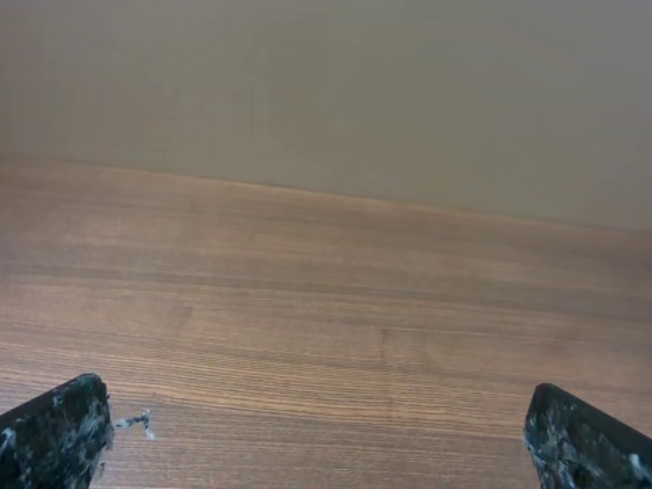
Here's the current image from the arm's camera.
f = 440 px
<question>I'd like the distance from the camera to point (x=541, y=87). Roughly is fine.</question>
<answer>around 56 cm</answer>
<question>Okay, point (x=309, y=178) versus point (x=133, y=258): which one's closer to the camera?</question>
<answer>point (x=133, y=258)</answer>
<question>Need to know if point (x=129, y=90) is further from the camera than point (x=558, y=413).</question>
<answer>yep</answer>
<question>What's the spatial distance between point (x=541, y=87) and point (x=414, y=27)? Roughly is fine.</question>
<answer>around 18 cm</answer>
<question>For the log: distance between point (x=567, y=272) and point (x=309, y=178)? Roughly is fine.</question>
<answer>around 35 cm</answer>
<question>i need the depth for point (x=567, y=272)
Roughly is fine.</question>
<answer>around 52 cm</answer>
